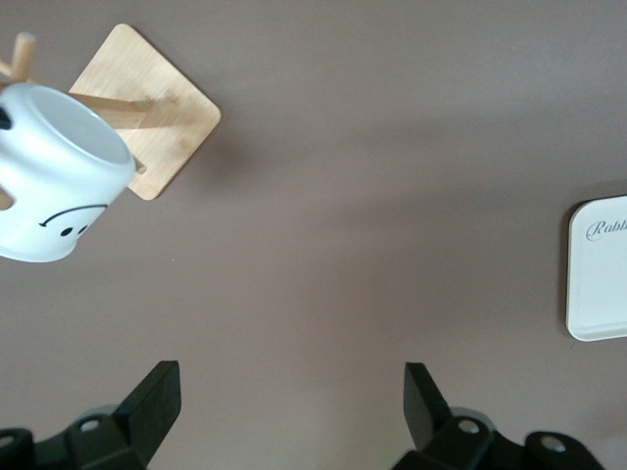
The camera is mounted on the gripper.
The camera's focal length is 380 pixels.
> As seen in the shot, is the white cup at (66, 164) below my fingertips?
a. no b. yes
a
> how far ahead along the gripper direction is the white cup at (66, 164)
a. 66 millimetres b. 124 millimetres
a
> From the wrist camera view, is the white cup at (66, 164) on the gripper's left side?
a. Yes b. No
a
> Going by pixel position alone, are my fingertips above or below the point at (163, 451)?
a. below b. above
b
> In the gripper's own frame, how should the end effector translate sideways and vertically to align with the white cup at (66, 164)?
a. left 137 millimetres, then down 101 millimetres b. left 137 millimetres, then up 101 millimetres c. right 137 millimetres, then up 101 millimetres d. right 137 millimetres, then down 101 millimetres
b
